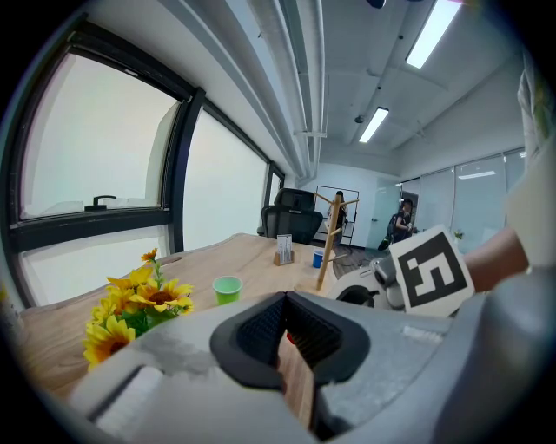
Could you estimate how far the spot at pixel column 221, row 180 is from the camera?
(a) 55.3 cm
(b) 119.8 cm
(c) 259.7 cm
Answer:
(b)
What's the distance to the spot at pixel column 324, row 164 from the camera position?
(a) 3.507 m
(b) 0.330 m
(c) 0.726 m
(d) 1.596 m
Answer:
(a)
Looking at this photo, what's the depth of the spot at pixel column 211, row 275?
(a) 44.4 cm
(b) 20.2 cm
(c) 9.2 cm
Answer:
(a)
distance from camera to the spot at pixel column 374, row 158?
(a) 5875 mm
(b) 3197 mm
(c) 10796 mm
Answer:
(b)
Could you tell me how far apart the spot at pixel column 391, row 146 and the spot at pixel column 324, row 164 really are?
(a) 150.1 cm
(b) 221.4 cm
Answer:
(b)
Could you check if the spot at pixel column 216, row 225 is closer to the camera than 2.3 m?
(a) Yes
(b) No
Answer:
(a)
